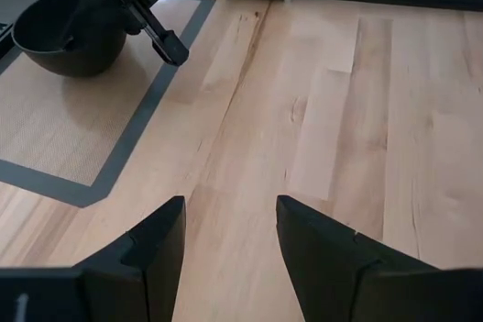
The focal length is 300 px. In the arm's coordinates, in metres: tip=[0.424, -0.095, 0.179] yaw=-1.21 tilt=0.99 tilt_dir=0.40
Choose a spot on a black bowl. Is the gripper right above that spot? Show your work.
Black bowl: at (77, 64)
Going straight down, the gripper lands at: (230, 307)
Error right in the picture ≈ -0.175 m
Error up in the picture ≈ 0.261 m
Picture right, in the arm's axes = (cos(yaw), sin(yaw)) = (cos(-1.21), sin(-1.21)) = (0.353, -0.936)
Picture up, in the arm's axes = (-sin(yaw), cos(yaw)) = (0.936, 0.353)
Move = error right × picture right + error up × picture up = -0.175 × (0.353, -0.936) + 0.261 × (0.936, 0.353) = (0.183, 0.256) m
Goal = tip + move = (0.424, -0.095) + (0.183, 0.256) = (0.607, 0.161) m
Length of the move = √(0.183² + 0.256²) = 0.315 m
Lined up (within 0.02 m)? 0.315 ≥ 0.02, so no
